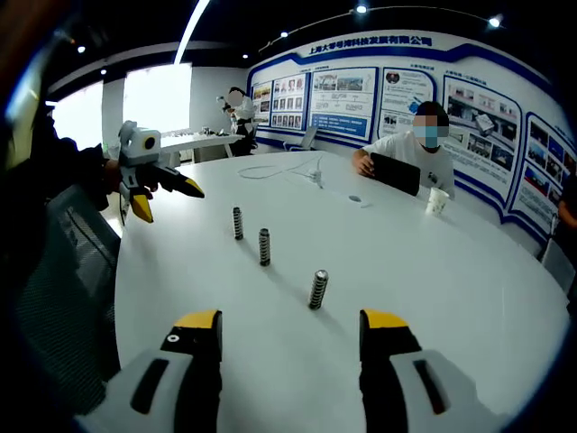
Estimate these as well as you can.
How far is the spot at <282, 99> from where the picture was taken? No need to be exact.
313 cm
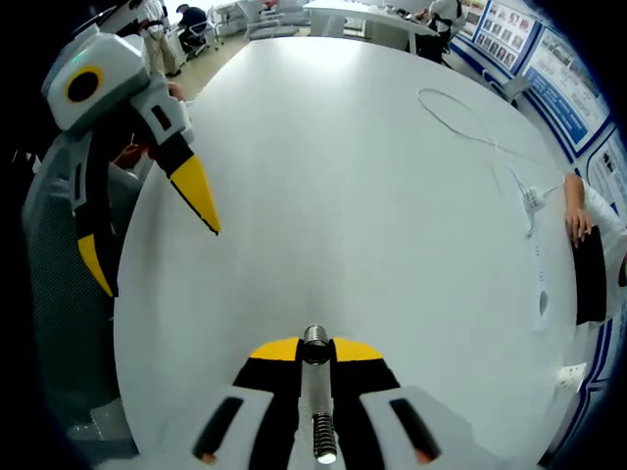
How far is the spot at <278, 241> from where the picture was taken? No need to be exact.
18 cm
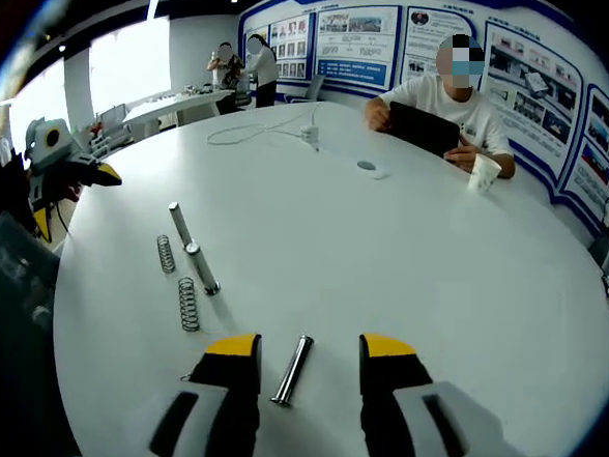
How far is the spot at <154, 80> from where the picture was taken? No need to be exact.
264 cm
